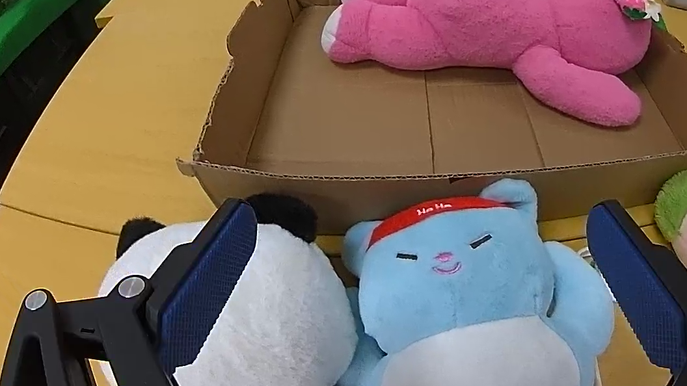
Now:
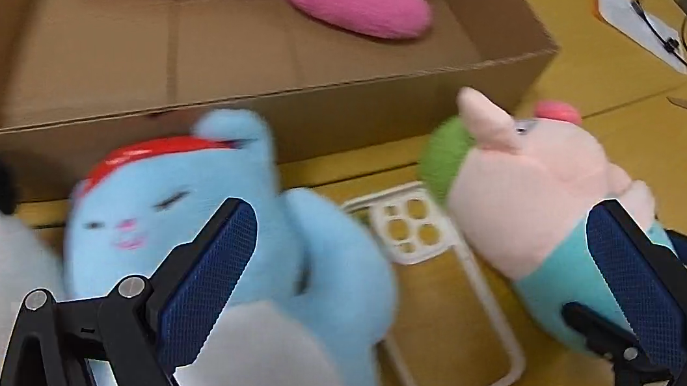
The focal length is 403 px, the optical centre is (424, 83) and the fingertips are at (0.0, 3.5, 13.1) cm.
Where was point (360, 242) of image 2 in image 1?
[597, 282]
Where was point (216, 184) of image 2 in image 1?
[511, 233]
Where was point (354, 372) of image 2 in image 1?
[585, 374]
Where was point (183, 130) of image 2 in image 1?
[475, 192]
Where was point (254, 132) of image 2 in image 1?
[527, 197]
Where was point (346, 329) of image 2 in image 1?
[582, 342]
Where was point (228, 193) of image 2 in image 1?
[519, 239]
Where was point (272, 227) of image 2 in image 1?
[545, 265]
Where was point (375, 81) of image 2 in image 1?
[617, 164]
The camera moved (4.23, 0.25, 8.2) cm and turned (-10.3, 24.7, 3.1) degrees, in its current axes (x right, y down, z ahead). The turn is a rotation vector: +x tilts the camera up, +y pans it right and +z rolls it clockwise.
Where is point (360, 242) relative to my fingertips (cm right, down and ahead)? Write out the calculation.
Match in image 1: (597, 282)
Lens distortion: too large to triangulate
Depth by eye ≈ 17.8 cm
Right of the camera ≈ -3.0 cm
Down from the camera ≈ 7.5 cm
From the fingertips = (right, down, depth) - fingertips = (-3.0, 7.5, 17.8) - (0.0, 3.5, 13.1) = (-3.0, 4.0, 4.7) cm
Between the fingers? no
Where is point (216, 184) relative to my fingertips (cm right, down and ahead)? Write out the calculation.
Match in image 1: (511, 233)
Lens distortion: too large to triangulate
Depth by eye ≈ 14.8 cm
Right of the camera ≈ -8.7 cm
Down from the camera ≈ 4.2 cm
From the fingertips = (right, down, depth) - fingertips = (-8.7, 4.2, 14.8) - (0.0, 3.5, 13.1) = (-8.7, 0.7, 1.7) cm
Between the fingers? no
